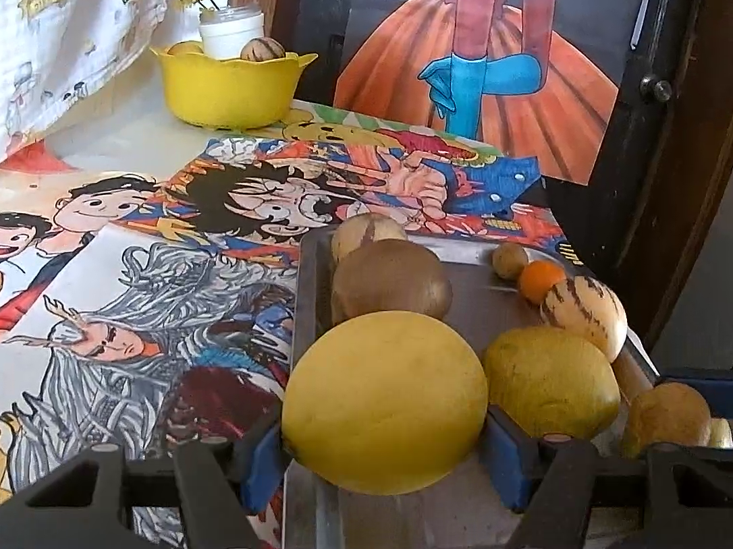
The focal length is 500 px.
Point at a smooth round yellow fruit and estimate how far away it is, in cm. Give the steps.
Pixel: (386, 400)
Edge pixels: (288, 382), (483, 421)
Span in the image = √((483 − 288)² + (421 − 382)²) = 199 px
True span ≈ 5.2 cm
Depth = focal length × true span ÷ span in the image = 500 × 5.2 ÷ 199 = 13.1 cm
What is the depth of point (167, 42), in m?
0.577
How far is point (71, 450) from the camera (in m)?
0.149
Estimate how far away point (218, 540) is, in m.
0.065
